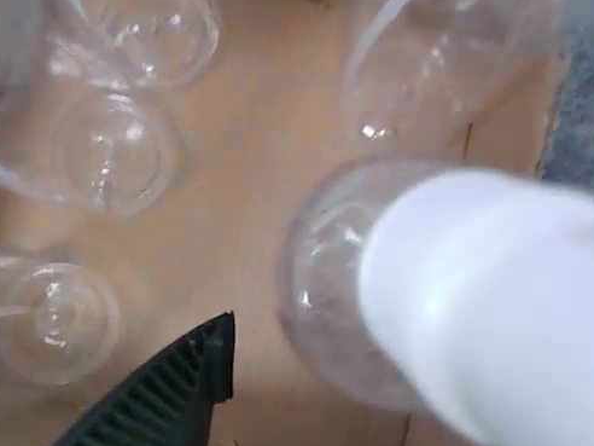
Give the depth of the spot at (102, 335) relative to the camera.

16.8 cm

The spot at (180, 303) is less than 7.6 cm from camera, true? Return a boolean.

false

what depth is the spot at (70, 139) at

17.6 cm

